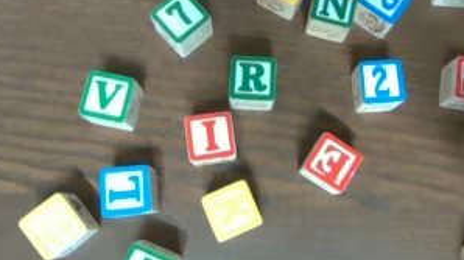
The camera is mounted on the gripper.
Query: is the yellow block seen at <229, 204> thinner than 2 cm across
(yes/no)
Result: No
